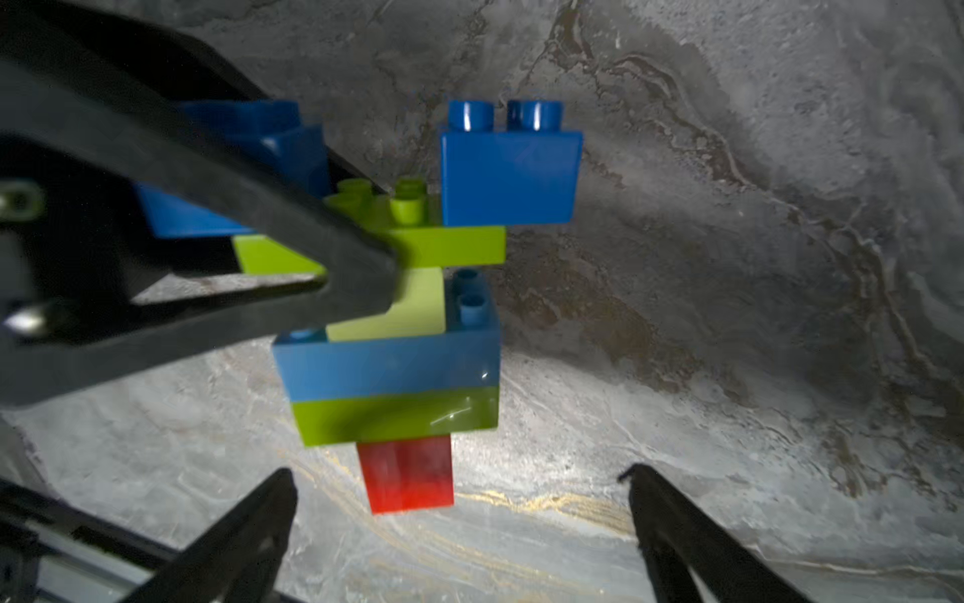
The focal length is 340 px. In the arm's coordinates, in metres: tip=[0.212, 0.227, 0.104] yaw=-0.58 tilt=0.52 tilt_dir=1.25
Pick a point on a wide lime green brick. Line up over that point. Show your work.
Wide lime green brick: pixel (447, 411)
Going straight down, the gripper lands at: (494, 399)
Offset right in the picture ≈ -0.010 m
Offset up in the picture ≈ 0.016 m (measured parallel to the ground, though from here the point appears below the landing spot)
Picture right, in the arm's axes = (cos(yaw), sin(yaw)) = (cos(-0.58), sin(-0.58)) = (0.836, -0.548)
Picture up, in the arm's axes = (-sin(yaw), cos(yaw)) = (0.548, 0.836)
Move = offset right * picture right + offset up * picture up = -0.010 * (0.836, -0.548) + 0.016 * (0.548, 0.836) = (0.000, 0.019) m
New position = tip + move = (0.212, 0.227) + (0.000, 0.019) = (0.212, 0.246) m
Distance to move = sqrt(0.000^2 + 0.019^2) = 0.019 m
Lined up already (within 0.02 m)? 0.019 < 0.02, so yes
